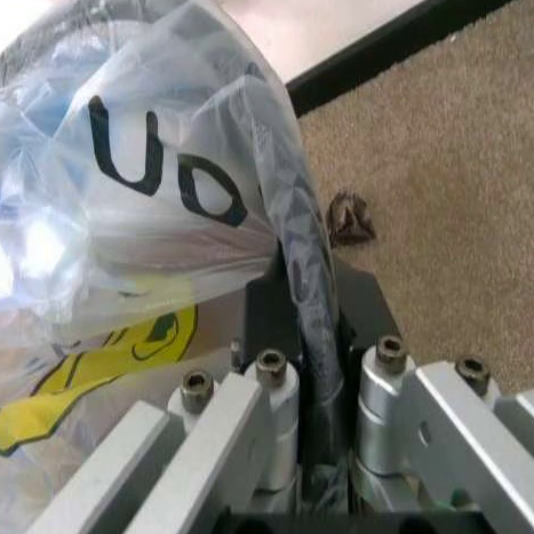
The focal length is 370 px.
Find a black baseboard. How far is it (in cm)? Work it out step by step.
Pixel: (448, 10)
Endpoints: (396, 17), (415, 51)
Apparent size = sqrt((415 - 396)^2 + (51 - 17)^2) = 39 px
Real size: about 4.4 cm
Distance from the camera = focal length * real size / apparent size = 370 * 4.4 / 39 = 41.7 cm
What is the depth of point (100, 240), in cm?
13.4
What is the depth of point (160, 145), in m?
0.116
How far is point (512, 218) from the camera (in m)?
0.362
